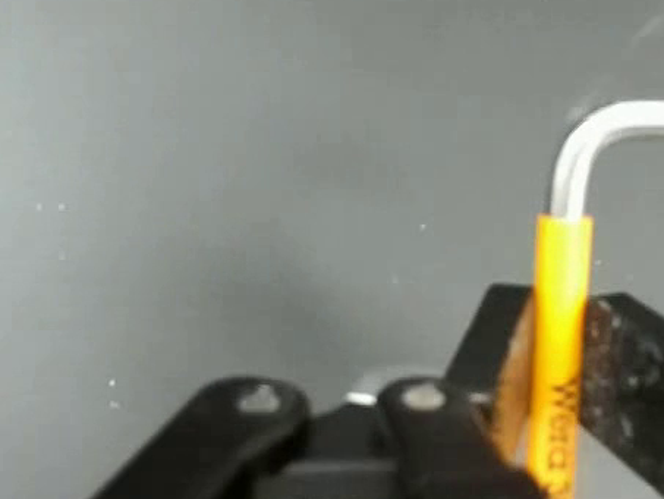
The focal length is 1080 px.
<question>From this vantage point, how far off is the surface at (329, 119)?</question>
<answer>26.4 cm</answer>
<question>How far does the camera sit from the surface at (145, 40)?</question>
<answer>26.0 cm</answer>
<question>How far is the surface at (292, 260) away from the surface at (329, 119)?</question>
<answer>3.6 cm</answer>
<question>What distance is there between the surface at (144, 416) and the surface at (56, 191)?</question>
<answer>5.6 cm</answer>
